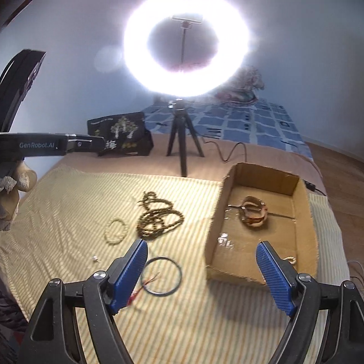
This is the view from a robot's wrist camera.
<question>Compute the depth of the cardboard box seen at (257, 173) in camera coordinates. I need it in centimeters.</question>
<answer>Roughly 37.3 centimeters from the viewpoint.</answer>
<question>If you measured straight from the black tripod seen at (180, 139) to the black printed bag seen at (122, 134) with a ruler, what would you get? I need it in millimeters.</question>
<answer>That's roughly 215 millimeters.</answer>
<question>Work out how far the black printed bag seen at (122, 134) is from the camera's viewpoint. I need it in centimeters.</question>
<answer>Somewhere near 52.9 centimeters.</answer>
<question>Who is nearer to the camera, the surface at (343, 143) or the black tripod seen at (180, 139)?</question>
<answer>The black tripod seen at (180, 139) is the nearer one.</answer>
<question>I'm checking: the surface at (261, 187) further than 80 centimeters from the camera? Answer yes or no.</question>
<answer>no</answer>
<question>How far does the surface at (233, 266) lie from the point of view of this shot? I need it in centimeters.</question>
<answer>I'd say 24.8 centimeters.</answer>
